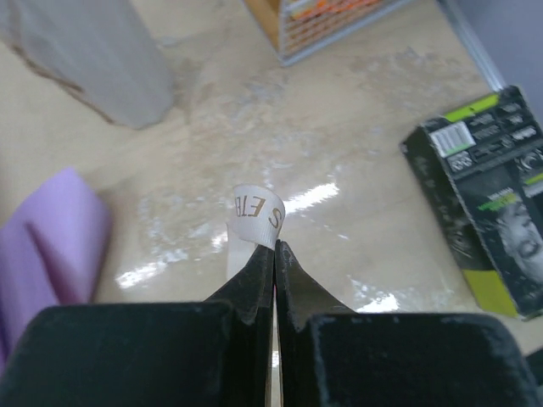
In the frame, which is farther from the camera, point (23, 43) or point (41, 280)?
point (41, 280)

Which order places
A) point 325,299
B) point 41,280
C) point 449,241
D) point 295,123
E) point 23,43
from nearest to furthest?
point 325,299 < point 23,43 < point 41,280 < point 449,241 < point 295,123

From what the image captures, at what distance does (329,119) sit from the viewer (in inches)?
13.60

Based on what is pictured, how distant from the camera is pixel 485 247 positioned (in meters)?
0.272

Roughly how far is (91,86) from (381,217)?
27.5cm

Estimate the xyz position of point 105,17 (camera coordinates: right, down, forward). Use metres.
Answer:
(-0.112, -0.124, 0.214)

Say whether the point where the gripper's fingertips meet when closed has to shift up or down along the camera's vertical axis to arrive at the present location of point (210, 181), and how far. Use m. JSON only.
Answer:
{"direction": "up", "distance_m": 0.045}

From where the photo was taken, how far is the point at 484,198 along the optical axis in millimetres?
278

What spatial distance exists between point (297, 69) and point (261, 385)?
342 mm

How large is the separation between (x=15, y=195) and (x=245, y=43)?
284 mm

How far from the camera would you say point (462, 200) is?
27.9 centimetres

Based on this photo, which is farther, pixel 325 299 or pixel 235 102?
pixel 235 102

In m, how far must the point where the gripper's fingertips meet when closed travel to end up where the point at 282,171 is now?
0.196

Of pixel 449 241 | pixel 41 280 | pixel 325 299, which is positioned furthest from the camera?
pixel 449 241

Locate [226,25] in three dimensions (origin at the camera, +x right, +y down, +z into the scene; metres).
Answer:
(-0.056, -0.200, 0.361)

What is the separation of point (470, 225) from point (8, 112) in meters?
0.466

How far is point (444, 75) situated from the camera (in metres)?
0.353

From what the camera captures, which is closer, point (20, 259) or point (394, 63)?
point (20, 259)

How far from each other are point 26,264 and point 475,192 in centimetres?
40.2

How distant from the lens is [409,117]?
346mm

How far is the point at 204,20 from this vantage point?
0.362 metres

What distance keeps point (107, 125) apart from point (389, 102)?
296mm

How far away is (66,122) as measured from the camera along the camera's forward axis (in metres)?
0.345

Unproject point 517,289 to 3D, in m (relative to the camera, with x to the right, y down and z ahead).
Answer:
(0.193, 0.065, 0.267)

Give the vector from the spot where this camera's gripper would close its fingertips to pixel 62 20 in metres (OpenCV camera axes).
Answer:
(-0.125, -0.128, 0.044)

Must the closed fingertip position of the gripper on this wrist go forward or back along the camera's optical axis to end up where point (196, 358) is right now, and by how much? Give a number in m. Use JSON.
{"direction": "back", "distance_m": 0.118}

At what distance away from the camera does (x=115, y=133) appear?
34.3 centimetres
